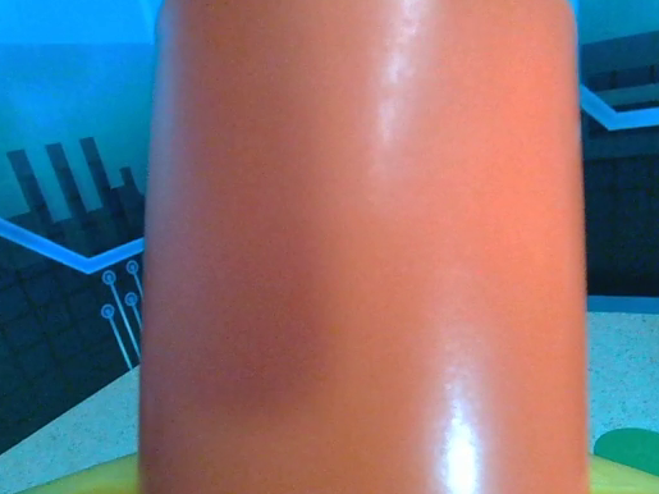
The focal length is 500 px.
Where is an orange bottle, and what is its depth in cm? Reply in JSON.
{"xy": [360, 282], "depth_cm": 4.7}
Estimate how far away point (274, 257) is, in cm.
4.8
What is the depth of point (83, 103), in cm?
60.0
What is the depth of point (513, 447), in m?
0.05
